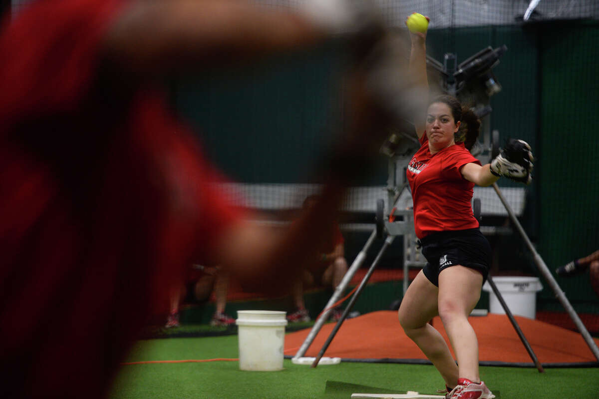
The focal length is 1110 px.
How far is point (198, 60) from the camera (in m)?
2.713
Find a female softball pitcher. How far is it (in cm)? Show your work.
Position in the image: (449, 232)
Edges: (423, 35), (449, 397)
Span in pixels = √((449 − 423)² + (397 − 35)²) = 363 px
Real span ≈ 161.6 cm
Depth = focal length × real span ÷ span in pixels = 1110 × 161.6 ÷ 363 = 494.1 cm
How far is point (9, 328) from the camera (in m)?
2.811
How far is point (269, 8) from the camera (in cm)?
272.5
